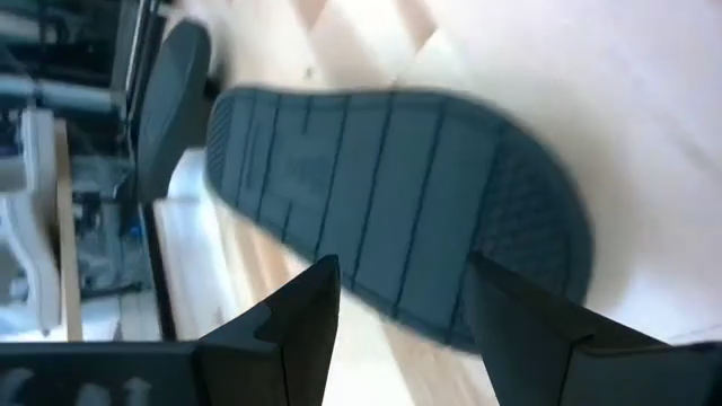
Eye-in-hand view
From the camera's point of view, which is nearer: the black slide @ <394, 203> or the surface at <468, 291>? surface at <468, 291>
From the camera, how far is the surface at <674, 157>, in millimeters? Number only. 123
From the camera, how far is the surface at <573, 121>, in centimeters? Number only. 14.6
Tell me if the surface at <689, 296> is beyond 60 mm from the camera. Yes
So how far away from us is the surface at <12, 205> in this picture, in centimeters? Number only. 36.5
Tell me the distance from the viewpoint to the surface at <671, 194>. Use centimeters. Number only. 12.4
